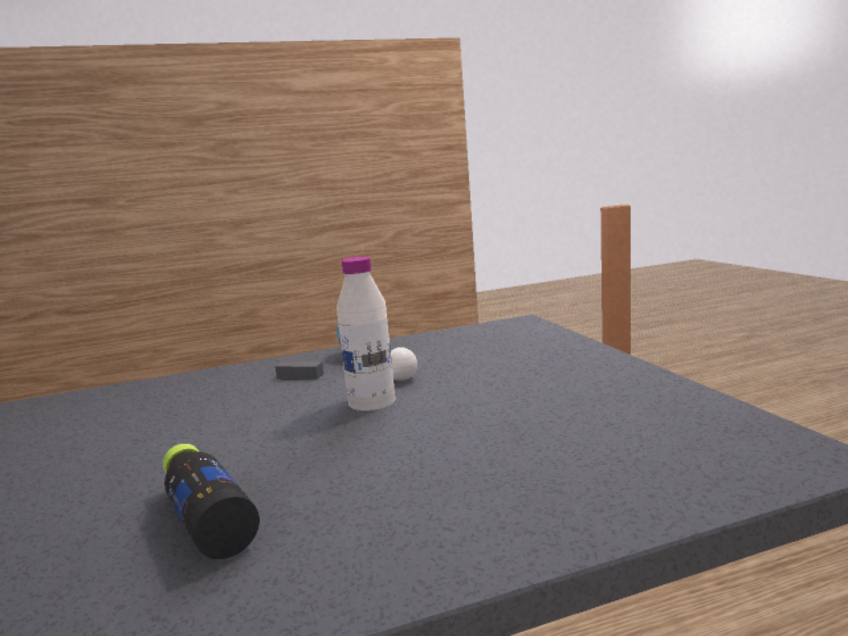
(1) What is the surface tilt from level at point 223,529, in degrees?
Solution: 90°
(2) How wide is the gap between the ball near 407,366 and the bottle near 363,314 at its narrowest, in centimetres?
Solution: 2.3 cm
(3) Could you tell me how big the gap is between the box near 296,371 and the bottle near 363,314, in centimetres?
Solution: 9.0 cm
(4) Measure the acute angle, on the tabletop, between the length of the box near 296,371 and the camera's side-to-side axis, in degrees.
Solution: 15°
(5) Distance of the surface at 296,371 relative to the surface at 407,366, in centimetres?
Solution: 15.3 cm
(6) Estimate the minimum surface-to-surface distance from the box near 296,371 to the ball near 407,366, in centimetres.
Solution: 9.1 cm
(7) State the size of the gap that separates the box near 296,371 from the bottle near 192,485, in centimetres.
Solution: 24.3 cm
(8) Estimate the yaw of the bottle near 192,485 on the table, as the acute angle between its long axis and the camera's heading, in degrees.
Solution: 34°
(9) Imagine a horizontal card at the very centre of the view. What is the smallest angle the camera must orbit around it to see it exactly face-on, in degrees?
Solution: 76°
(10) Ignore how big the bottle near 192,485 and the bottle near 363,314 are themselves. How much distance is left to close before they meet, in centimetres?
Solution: 17.3 cm
